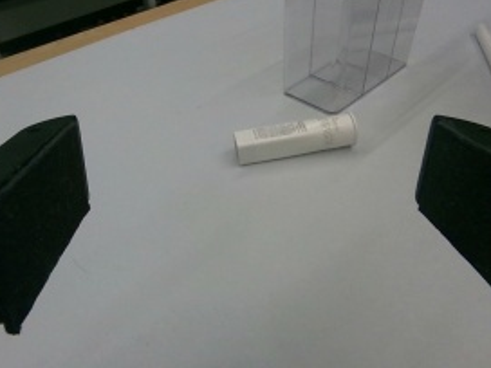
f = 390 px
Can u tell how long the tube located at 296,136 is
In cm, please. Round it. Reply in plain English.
About 9 centimetres.
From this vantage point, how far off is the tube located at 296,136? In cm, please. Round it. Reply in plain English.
I'd say 28 centimetres.
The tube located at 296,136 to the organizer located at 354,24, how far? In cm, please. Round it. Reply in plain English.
It's about 9 centimetres.
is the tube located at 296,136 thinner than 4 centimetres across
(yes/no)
Yes.
